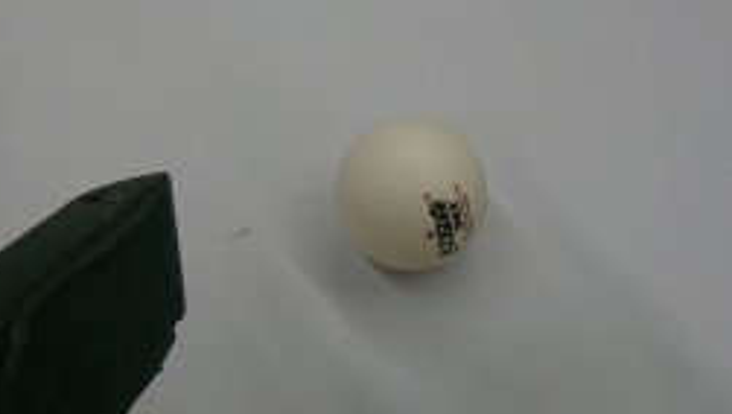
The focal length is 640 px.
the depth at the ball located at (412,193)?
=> Maybe 15.0 centimeters.
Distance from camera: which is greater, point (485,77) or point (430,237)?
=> It's point (485,77).
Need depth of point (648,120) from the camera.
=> It's roughly 21.3 centimeters from the lens.
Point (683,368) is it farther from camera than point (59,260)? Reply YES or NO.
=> YES
